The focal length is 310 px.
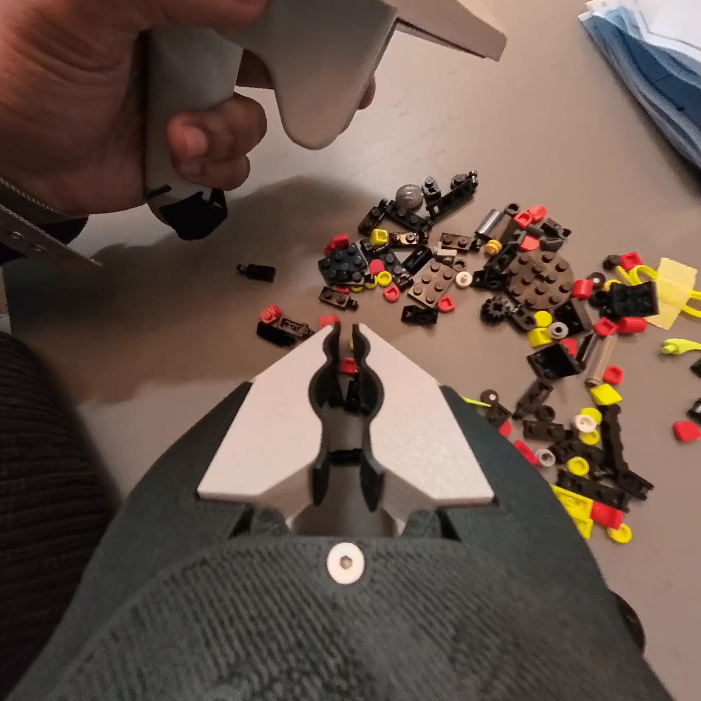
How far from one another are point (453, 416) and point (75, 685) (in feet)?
0.266

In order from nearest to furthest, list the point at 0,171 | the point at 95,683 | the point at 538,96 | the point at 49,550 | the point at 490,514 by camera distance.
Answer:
the point at 95,683
the point at 490,514
the point at 0,171
the point at 49,550
the point at 538,96

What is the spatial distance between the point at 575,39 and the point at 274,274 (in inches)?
8.85

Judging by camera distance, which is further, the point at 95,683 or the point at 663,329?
the point at 663,329

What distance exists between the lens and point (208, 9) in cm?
9.0

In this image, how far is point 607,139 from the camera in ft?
0.553

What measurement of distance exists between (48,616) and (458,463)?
18.9 centimetres

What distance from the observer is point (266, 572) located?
0.048 m

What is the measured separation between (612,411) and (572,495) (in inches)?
1.62

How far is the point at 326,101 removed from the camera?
11.0 centimetres

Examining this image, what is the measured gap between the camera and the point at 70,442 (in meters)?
0.168

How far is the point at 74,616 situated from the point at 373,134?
0.760ft

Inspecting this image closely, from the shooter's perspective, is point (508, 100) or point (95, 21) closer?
point (95, 21)

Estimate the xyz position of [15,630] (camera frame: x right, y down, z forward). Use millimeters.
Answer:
(-134, 112, 120)

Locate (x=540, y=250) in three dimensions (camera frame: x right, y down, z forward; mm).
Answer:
(99, -52, 160)

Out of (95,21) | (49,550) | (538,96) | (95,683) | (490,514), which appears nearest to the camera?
(95,683)

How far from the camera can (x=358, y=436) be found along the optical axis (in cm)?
15.5

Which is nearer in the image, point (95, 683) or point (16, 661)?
point (95, 683)

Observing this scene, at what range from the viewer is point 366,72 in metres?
0.104

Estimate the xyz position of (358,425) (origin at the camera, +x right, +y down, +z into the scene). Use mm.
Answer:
(4, 39, 156)

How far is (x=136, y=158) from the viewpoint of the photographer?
13.8cm

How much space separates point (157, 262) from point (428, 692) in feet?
0.738

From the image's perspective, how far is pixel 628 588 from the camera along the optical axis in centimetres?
12.8
